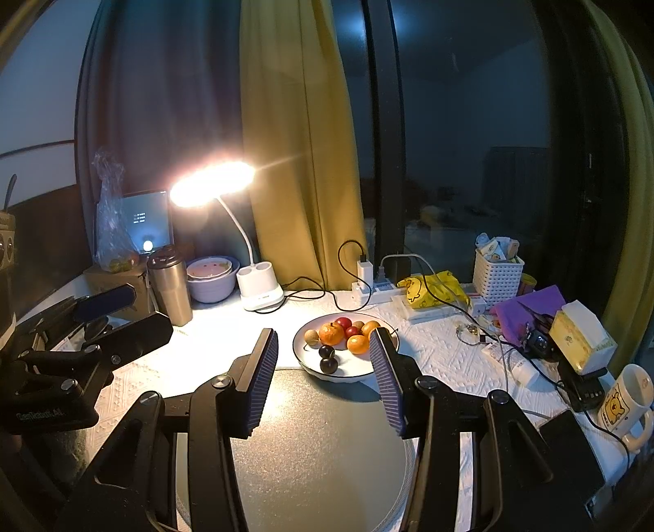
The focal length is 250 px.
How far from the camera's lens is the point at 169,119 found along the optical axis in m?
0.47

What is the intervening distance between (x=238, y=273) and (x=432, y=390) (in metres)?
0.57

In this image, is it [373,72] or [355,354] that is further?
[373,72]

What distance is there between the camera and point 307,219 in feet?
1.79

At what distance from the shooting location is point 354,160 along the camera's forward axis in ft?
1.52

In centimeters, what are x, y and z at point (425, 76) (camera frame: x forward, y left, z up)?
(46.2, -25.6, 48.0)

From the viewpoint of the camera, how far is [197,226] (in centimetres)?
63.2

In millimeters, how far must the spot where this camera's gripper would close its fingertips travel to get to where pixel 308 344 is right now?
321

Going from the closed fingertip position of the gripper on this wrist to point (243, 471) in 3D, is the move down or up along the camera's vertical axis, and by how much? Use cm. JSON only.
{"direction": "down", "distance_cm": 20.6}

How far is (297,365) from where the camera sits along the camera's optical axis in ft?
1.31

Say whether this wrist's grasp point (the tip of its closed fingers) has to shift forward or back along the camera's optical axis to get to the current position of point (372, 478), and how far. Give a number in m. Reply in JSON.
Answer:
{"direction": "forward", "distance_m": 0.077}

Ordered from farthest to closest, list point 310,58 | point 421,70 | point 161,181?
point 161,181 > point 421,70 > point 310,58

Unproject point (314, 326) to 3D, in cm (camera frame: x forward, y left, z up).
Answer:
(46.4, 1.8, -11.1)

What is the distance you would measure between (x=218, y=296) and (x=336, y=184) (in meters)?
0.38

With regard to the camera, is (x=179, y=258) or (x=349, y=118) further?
(x=179, y=258)

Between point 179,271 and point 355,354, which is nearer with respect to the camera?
point 355,354

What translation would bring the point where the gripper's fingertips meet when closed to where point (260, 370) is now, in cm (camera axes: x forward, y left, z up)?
(-3.9, 2.6, -0.3)

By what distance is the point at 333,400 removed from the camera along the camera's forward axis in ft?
1.06

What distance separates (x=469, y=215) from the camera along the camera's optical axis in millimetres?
620

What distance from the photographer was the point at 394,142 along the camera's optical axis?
20.94 inches

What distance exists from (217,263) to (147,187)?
30.3cm

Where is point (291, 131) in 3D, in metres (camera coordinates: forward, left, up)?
(0.449, 0.066, 0.271)

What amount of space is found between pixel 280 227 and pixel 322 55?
1.309 ft

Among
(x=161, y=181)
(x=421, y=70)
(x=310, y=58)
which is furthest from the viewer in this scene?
(x=161, y=181)

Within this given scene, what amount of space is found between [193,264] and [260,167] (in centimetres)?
31.2

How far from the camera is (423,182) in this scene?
579 millimetres

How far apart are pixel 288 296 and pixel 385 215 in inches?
12.32
